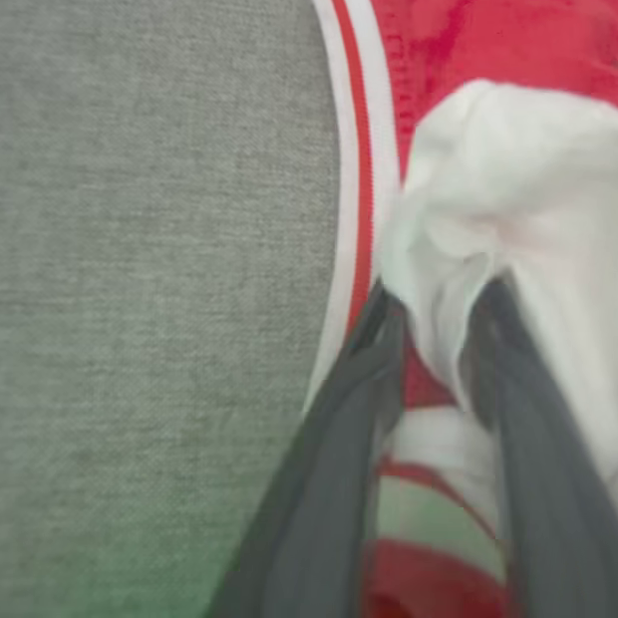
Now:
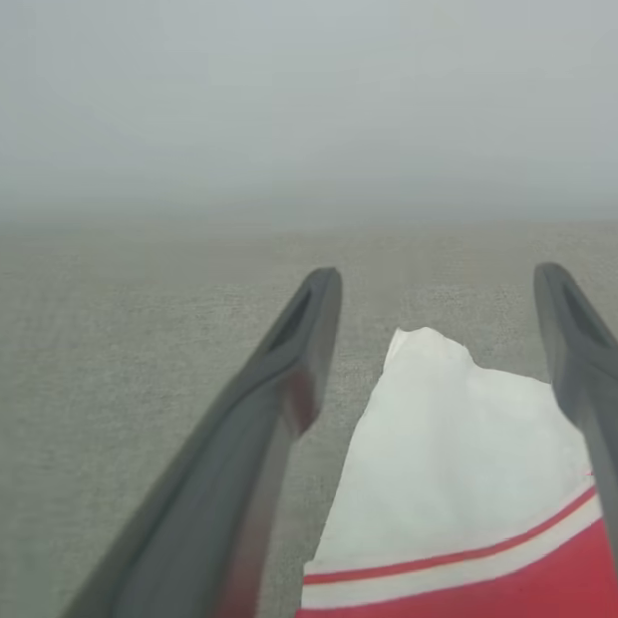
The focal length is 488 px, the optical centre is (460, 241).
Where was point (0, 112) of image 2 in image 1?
out of view
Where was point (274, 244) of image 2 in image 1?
out of view
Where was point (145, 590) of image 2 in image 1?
on the gripper
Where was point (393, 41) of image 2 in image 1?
out of view
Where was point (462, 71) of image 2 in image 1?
out of view
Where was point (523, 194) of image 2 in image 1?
out of view
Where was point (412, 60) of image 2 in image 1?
out of view
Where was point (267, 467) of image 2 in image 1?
on the gripper
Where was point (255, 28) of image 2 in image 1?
out of view
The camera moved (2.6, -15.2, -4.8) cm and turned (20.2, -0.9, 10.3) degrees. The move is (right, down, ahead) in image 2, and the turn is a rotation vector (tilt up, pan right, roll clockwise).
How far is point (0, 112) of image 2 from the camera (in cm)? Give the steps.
Match in image 1: out of view, so can't triangulate
Depth ≈ 40.5 cm
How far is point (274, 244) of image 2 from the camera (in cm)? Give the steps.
Match in image 1: out of view, so can't triangulate
Depth ≈ 36.5 cm
